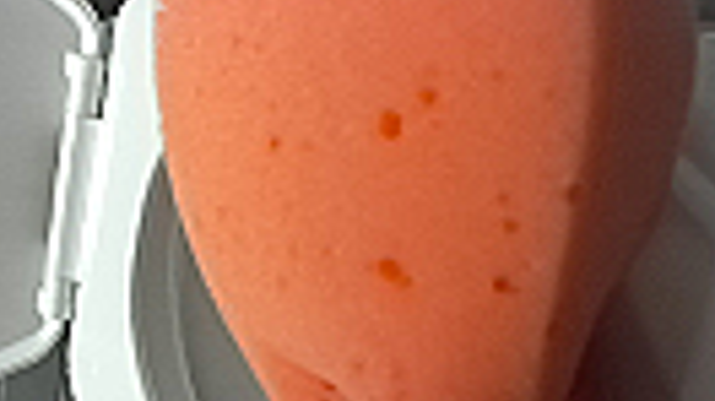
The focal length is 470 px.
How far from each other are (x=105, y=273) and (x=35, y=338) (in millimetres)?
111

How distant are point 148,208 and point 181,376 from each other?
0.409ft

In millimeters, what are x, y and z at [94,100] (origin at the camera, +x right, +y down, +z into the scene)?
(-190, -73, 343)

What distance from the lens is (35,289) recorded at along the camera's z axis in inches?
15.23

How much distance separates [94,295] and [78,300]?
0.036 meters

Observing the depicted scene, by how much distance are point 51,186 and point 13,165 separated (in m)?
0.029

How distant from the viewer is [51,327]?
15.55 inches

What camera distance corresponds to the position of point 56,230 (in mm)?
363

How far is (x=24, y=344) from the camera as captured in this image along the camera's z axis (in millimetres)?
389

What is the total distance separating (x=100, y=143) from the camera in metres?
0.352

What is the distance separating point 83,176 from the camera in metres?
0.354

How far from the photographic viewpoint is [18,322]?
0.387 meters

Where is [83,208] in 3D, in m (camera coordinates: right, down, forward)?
(-0.208, 0.006, 0.360)

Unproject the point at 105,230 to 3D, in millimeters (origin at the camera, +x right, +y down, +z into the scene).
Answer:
(-186, 22, 349)

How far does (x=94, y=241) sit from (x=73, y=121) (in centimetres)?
8.9

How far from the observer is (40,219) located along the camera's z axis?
1.217 feet

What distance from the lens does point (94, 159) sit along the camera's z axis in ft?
1.160

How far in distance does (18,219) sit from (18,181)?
0.101 ft
